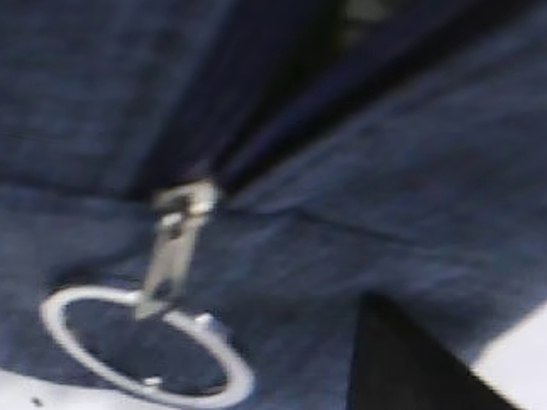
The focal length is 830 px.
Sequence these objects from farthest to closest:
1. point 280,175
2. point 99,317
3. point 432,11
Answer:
point 99,317, point 280,175, point 432,11

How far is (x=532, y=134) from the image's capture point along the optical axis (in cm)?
7.8

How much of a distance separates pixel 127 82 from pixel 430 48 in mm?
28

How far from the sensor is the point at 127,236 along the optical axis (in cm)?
10.4

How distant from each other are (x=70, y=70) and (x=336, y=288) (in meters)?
0.055

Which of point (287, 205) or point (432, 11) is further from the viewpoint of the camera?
point (287, 205)

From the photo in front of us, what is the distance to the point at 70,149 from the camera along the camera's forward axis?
0.088m

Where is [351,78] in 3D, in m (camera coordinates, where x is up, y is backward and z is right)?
(0.012, -0.078, 0.007)

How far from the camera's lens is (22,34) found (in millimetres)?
72

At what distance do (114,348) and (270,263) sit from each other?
4.1cm

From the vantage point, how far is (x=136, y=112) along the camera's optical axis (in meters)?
0.082

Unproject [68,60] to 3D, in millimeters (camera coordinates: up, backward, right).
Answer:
(13, -75, -19)

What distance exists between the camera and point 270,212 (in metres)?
0.101

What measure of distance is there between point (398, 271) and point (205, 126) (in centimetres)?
4.0

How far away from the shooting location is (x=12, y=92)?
3.09 inches

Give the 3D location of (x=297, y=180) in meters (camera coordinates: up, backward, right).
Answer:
(0.003, -0.092, 0.003)

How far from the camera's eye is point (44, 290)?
120 mm

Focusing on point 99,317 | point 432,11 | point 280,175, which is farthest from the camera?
point 99,317

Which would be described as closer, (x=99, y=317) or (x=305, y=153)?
(x=305, y=153)

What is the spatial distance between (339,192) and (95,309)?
49 millimetres

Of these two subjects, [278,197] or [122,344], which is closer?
[278,197]

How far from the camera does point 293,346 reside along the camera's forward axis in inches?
5.18
